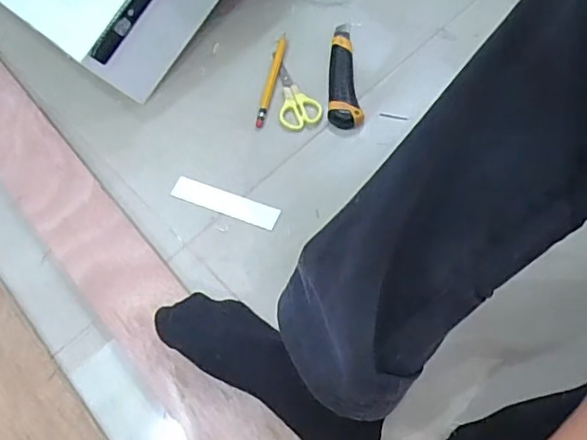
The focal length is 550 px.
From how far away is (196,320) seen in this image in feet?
1.690

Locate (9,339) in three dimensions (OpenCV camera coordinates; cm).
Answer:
(-28.6, 12.0, 56.8)

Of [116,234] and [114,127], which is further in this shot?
[114,127]

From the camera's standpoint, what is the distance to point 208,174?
0.646 m

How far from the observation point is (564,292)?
55.8cm

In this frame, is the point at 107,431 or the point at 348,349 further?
the point at 107,431

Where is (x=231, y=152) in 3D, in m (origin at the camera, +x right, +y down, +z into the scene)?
(-0.073, -0.081, 0.660)

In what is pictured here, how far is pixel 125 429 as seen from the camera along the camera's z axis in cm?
52.6

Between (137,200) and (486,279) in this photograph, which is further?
(137,200)

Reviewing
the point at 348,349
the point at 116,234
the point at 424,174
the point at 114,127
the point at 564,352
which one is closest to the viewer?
the point at 424,174

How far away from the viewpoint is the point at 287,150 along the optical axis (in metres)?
0.651

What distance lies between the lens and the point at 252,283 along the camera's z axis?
58.4 centimetres

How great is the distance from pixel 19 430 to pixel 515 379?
470 millimetres

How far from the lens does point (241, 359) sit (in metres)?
0.480

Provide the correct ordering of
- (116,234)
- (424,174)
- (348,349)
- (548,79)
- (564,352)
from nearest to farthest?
(548,79) → (424,174) → (348,349) → (564,352) → (116,234)

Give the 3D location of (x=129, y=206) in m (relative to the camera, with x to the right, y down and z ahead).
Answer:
(-0.186, -0.016, 0.634)

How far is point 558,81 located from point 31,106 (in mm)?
610

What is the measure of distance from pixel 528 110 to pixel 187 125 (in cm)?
45.9

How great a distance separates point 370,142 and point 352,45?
0.152 meters

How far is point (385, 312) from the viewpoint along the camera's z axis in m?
0.383

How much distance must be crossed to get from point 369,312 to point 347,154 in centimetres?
29.1

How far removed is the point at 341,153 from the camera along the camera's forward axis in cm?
64.0

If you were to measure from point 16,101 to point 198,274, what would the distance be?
33.6 centimetres
